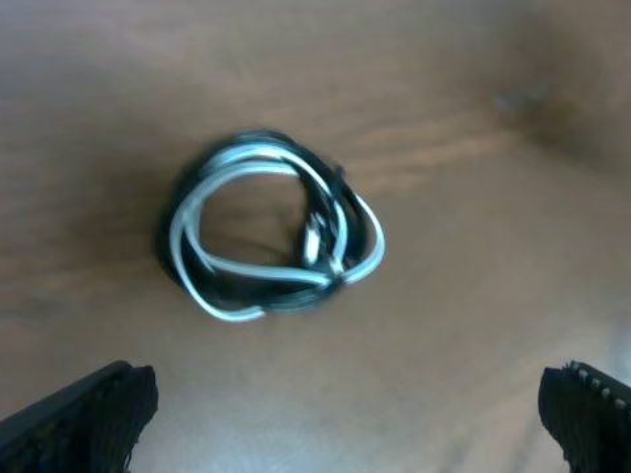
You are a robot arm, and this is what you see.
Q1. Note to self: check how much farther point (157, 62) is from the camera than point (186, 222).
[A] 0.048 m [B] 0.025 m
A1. A

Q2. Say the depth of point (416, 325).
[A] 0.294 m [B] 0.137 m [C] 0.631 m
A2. A

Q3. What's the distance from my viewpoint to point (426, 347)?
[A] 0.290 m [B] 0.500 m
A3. A

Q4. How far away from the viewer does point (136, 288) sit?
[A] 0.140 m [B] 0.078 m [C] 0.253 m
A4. C

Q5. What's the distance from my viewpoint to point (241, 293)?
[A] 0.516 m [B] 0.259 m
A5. B

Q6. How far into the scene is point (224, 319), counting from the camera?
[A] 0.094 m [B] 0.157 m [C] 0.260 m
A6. C

